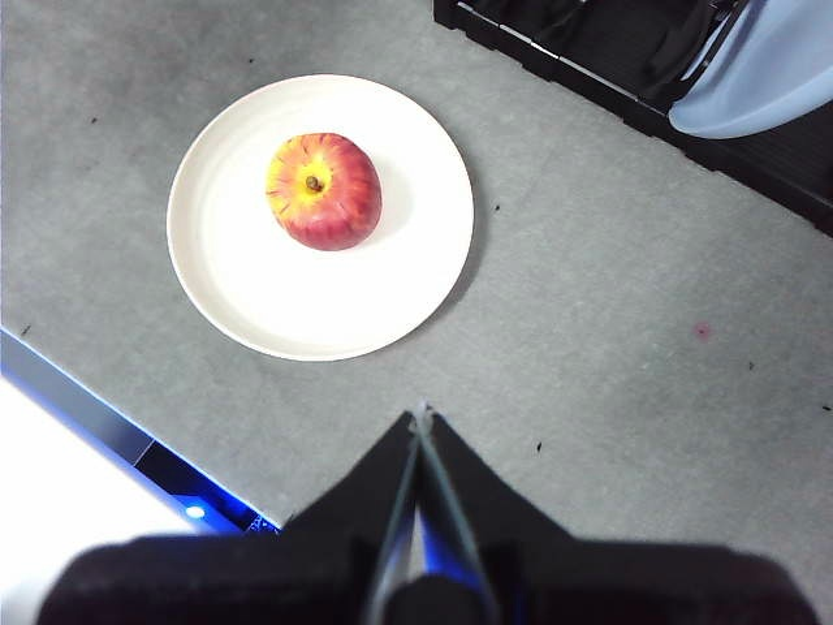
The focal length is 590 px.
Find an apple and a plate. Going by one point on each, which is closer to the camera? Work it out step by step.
Apple: at (322, 181), depth ≈ 35.4 cm
Plate: at (284, 298), depth ≈ 39.1 cm
Comparison: 35.4 < 39.1
Closer to the camera: apple
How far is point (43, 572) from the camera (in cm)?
35.0
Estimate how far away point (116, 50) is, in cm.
44.5
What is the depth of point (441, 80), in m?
0.440
